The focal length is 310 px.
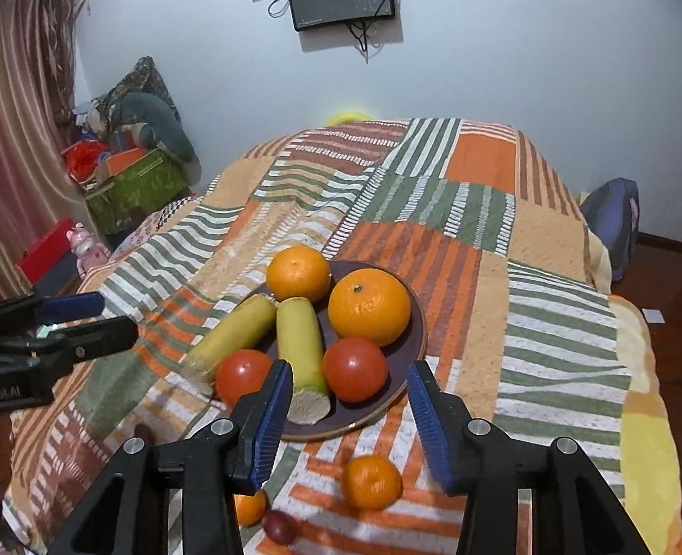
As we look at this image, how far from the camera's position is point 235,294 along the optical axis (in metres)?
0.33

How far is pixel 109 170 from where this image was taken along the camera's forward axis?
1.07m

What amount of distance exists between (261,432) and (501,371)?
204 millimetres

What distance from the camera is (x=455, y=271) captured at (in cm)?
31.6

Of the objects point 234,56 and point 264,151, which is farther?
point 234,56

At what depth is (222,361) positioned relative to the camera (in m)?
0.22

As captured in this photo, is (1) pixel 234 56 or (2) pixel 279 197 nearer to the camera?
(2) pixel 279 197

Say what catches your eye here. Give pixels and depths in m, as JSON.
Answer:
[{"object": "plate", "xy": [419, 336], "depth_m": 0.238}]

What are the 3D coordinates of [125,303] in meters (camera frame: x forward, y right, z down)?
(0.354, -0.305, 0.031)

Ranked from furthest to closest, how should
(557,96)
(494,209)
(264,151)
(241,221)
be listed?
(557,96) > (264,151) > (241,221) > (494,209)

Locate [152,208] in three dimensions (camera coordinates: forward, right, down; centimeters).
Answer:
(132.6, -96.2, -36.4)

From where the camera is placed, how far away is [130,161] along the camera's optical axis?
1182 mm

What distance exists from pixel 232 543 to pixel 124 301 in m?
0.43

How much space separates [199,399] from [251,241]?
0.771 ft

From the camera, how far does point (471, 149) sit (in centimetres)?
48.6

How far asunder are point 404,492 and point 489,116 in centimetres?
133.0

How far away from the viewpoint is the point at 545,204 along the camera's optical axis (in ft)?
1.25

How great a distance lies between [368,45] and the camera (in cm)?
96.7
